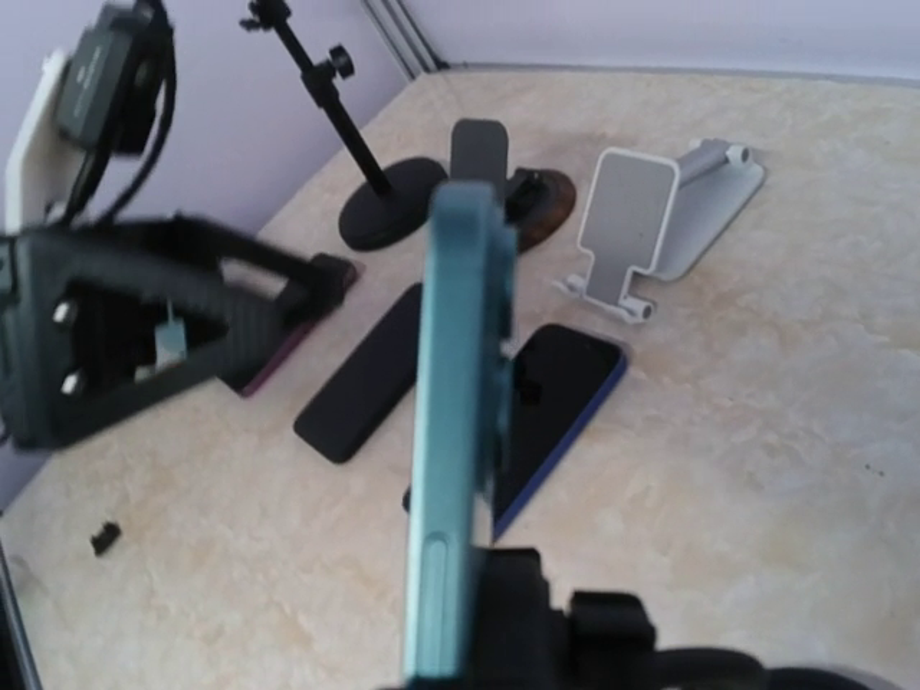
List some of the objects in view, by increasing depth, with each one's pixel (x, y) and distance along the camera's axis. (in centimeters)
1. white phone stand: [654, 217]; 41.5 cm
2. black smartphone: [562, 375]; 42.1 cm
3. black smartphone: [378, 374]; 50.8 cm
4. brown round phone stand: [538, 201]; 54.5 cm
5. small black plastic part: [109, 532]; 55.5 cm
6. black tripod stand: [391, 204]; 64.1 cm

